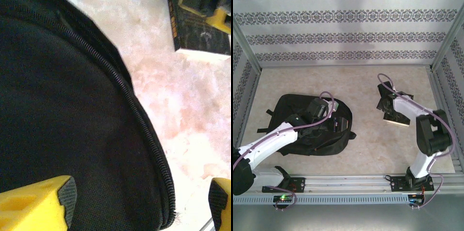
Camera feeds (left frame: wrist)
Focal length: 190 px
the book near (201, 33) forward distance from tips along the gripper's axis: 33 centimetres
the book near (201, 33) lateral offset from jaws: 11 centimetres right
